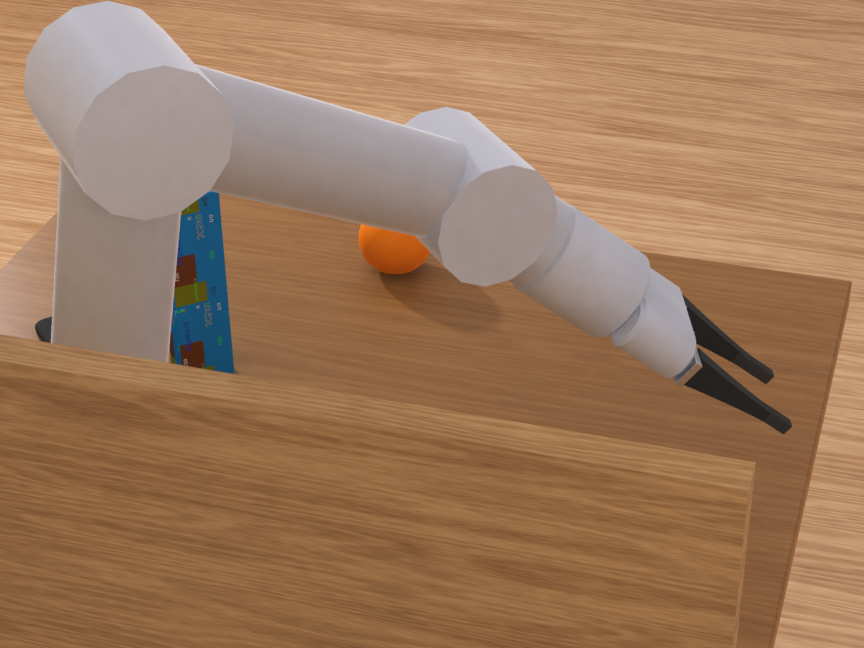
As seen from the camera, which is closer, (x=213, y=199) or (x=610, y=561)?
(x=610, y=561)

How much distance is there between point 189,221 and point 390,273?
279mm

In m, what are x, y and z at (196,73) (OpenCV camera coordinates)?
(-0.130, -0.139, 1.010)

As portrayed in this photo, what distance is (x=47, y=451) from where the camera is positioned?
0.864 meters

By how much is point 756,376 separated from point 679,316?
0.124m

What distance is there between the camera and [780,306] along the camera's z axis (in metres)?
1.706

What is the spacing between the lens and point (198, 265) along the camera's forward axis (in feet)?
5.086

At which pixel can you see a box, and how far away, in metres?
(201, 291), 1.565 metres

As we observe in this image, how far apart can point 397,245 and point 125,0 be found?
303.1 centimetres

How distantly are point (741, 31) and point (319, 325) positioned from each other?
9.484 ft

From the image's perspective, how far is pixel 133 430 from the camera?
84.0cm

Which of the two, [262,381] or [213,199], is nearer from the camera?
[262,381]

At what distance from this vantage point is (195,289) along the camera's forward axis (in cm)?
156.1

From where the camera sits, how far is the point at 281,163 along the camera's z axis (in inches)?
43.90

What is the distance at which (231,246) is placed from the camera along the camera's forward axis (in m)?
1.811

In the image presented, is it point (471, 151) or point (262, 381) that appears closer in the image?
point (262, 381)

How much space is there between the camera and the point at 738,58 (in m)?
4.233

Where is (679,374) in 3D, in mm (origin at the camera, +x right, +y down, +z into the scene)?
(184, 38, 1356)
